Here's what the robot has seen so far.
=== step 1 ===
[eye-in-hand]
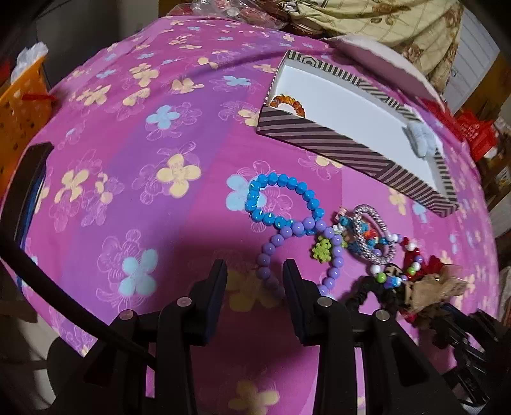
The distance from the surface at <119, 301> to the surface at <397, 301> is 9.2 inches.
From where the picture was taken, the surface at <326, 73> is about 11.3 inches away.
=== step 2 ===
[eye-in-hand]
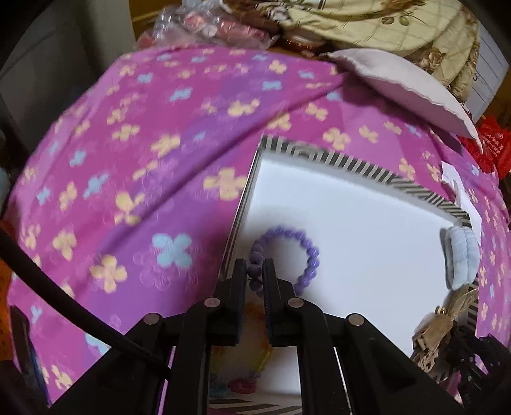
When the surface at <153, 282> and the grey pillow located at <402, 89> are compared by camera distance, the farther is the grey pillow located at <402, 89>.
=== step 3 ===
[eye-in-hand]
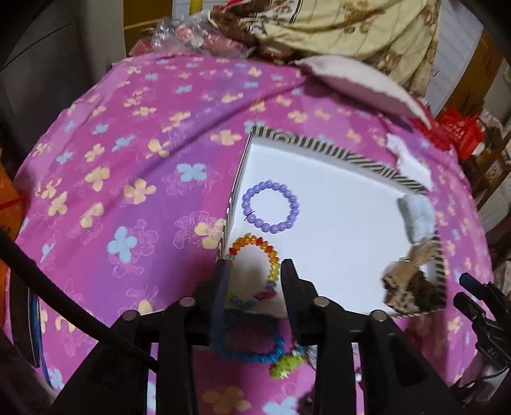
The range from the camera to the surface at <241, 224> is 8.5 inches.
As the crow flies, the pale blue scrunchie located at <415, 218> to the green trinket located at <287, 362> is 11.0 inches.
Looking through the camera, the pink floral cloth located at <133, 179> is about 8.4 inches away.
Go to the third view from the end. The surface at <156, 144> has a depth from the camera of 6.6 inches.
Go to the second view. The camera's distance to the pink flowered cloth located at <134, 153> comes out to 8.2 inches.
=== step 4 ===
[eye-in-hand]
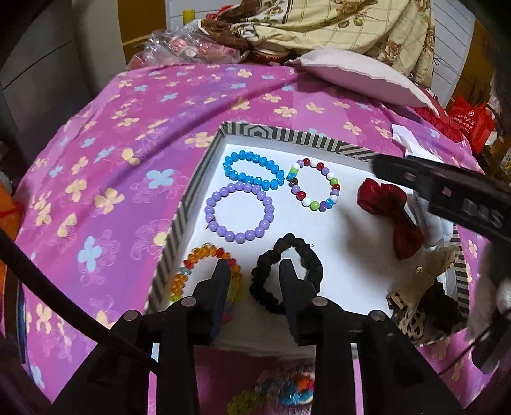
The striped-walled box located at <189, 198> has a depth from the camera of 6.6 inches.
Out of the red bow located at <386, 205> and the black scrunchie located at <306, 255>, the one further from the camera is the red bow.
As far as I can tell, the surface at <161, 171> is 8.8 inches from the camera.
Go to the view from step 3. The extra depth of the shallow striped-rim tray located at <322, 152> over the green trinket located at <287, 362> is 4.9 inches.
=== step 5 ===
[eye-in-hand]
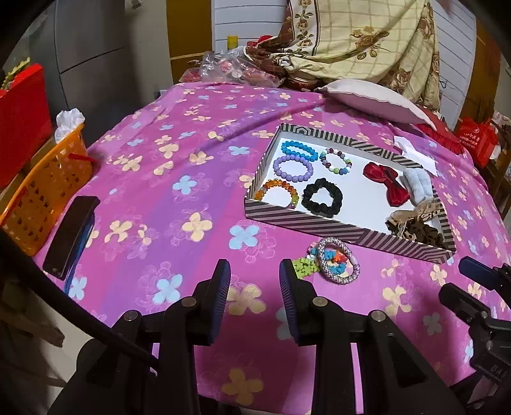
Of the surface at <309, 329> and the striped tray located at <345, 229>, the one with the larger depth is the striped tray located at <345, 229>.
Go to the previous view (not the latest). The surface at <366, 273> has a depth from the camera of 6.6 inches.
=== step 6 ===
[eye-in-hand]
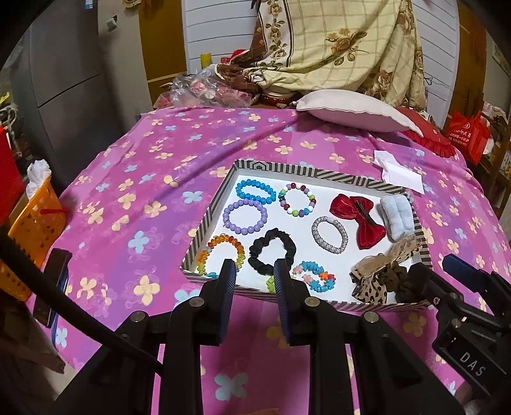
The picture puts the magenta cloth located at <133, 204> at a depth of 12.5 inches.
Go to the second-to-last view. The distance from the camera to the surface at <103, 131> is 34.0 inches.
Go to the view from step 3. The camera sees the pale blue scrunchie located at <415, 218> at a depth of 9.4 inches.
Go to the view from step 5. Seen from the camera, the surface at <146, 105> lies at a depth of 51.9 inches.
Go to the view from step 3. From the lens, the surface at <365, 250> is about 8.9 inches away.
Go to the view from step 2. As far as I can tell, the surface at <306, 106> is 10.5 inches from the camera.
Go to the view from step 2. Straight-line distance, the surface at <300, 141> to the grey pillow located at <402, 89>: 9.3 inches.
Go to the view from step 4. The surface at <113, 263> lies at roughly 6.2 inches from the camera.
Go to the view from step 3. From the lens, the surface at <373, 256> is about 8.8 inches away.
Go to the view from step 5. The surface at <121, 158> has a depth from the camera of 14.1 inches.
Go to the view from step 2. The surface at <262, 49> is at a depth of 17.2 inches.
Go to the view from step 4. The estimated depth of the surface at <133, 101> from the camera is 13.4 inches.
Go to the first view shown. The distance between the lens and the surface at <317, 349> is 4.8 inches.
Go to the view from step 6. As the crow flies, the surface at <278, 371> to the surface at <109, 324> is 8.8 inches.
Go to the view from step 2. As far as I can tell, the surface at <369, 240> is 6.9 inches from the camera.
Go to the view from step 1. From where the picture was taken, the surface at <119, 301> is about 4.3 inches away.
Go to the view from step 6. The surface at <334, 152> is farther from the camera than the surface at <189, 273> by 9.5 inches.
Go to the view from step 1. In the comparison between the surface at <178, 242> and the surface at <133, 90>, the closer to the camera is the surface at <178, 242>.
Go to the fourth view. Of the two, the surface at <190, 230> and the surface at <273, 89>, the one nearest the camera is the surface at <190, 230>.
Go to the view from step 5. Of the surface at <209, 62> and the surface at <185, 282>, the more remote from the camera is the surface at <209, 62>.
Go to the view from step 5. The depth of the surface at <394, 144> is 16.2 inches.
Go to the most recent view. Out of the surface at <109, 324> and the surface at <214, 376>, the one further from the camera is the surface at <109, 324>.
